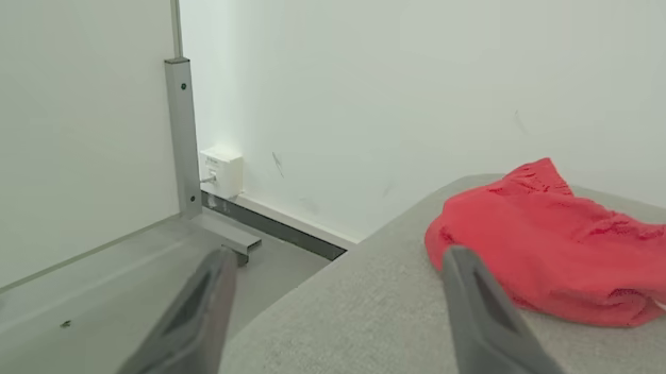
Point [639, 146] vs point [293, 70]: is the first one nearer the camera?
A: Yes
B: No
A: Yes
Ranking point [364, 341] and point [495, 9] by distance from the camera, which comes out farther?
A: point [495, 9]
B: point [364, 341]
A: point [495, 9]
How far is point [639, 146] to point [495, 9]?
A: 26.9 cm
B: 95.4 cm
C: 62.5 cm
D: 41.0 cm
A: 26.9 cm
